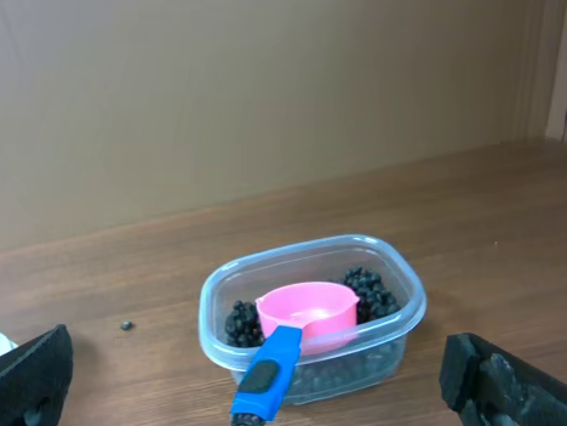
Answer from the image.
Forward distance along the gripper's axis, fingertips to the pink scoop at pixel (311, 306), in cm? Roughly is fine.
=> That'd be 18 centimetres.
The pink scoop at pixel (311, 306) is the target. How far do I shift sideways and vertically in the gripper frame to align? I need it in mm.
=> Move the gripper 37 millimetres to the right and 132 millimetres down.
